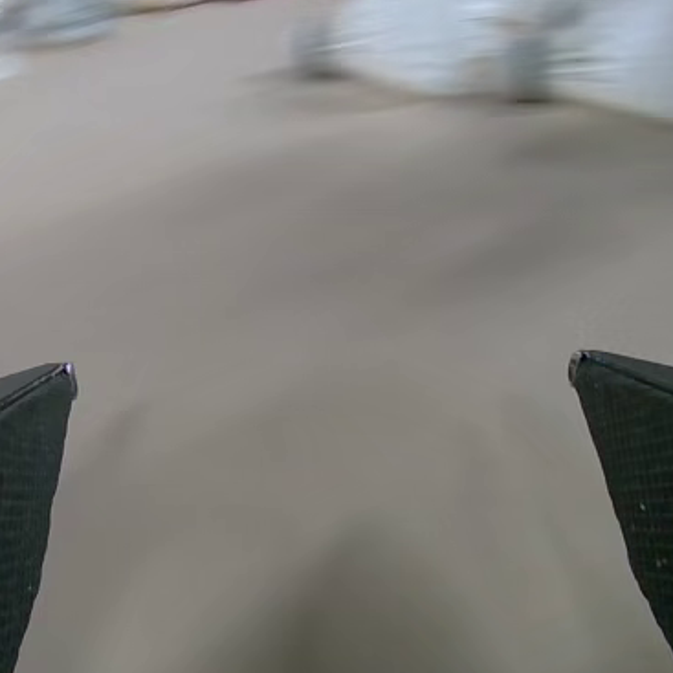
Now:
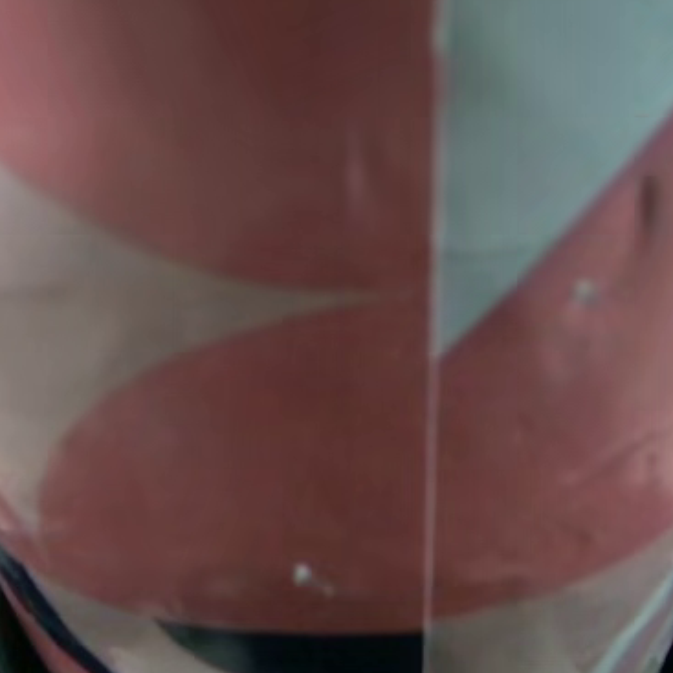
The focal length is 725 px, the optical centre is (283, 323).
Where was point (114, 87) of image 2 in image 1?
out of view
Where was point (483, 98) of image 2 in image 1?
out of view
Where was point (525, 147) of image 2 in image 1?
out of view
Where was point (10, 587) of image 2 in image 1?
out of view
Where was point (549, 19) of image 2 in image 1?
out of view
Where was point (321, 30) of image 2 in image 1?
out of view
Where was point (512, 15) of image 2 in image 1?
out of view
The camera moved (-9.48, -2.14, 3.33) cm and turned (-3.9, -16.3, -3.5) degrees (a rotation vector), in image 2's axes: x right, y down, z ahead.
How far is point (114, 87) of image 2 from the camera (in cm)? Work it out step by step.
Same point in image 1: out of view, so can't triangulate
Depth ≈ 4.7 cm
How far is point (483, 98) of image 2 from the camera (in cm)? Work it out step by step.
Same point in image 1: out of view, so can't triangulate
Depth ≈ 4.8 cm
